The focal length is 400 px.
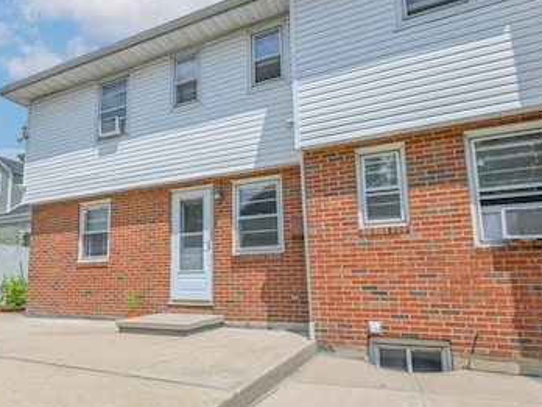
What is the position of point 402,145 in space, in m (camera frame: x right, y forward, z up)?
(1.66, 5.71, 0.74)

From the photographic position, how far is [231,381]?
326cm

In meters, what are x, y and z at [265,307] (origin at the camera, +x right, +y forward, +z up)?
(-0.15, 6.60, -1.75)

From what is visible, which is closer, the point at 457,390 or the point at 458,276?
the point at 457,390

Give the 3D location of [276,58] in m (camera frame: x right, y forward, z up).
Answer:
(0.01, 7.32, 2.54)

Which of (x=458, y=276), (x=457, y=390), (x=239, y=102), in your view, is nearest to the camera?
(x=457, y=390)

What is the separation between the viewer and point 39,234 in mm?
8757

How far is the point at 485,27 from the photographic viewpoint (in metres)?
5.47

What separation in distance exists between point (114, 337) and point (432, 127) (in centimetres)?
513

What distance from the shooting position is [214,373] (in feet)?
11.4

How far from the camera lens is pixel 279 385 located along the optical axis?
12.7 ft

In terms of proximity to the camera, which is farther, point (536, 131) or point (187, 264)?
point (187, 264)

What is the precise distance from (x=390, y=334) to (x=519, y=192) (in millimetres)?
2223

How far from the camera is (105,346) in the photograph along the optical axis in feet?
15.2

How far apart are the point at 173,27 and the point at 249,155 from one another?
2962mm

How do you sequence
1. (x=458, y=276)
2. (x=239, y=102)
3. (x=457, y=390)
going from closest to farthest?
(x=457, y=390), (x=458, y=276), (x=239, y=102)

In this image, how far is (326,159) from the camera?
5.99 m

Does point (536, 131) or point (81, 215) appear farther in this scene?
point (81, 215)

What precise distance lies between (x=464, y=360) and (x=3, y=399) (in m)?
4.78

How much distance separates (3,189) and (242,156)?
18.2m

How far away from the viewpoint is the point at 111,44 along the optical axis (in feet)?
26.2

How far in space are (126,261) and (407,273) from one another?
5240 millimetres

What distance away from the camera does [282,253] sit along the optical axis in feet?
22.0
